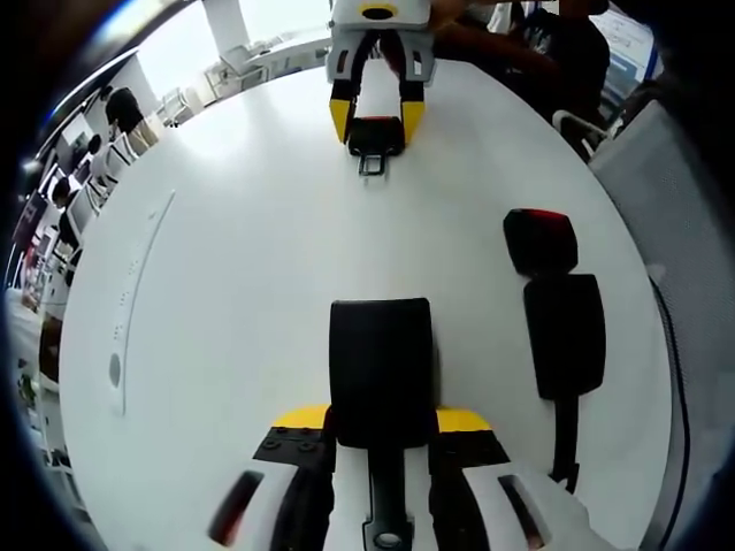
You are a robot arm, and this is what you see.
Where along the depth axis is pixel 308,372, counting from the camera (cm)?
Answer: The estimated depth of pixel 308,372 from the camera is 13.9 centimetres.
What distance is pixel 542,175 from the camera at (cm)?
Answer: From the lens, pixel 542,175 is about 19.6 centimetres away.
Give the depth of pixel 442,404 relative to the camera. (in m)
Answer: The camera is separated from pixel 442,404 by 0.122 metres.
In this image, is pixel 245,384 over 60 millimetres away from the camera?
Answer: yes
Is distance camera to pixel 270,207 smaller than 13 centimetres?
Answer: no
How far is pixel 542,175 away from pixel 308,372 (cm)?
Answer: The straight-line distance between pixel 542,175 and pixel 308,372 is 28.5 centimetres.
